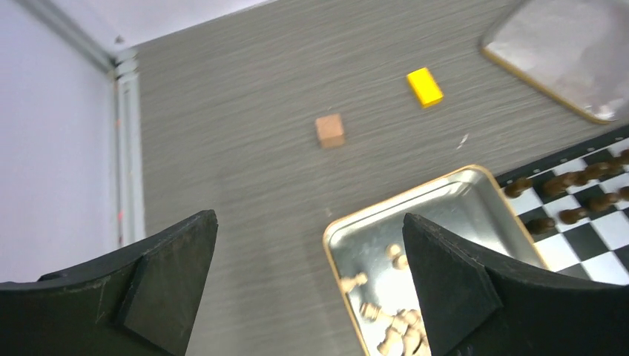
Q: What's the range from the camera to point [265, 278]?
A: 0.375 meters
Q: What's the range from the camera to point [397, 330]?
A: 0.317 meters
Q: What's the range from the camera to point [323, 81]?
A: 0.453 meters
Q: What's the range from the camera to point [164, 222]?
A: 0.421 meters
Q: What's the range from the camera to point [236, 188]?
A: 0.421 meters
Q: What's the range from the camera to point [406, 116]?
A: 0.414 meters
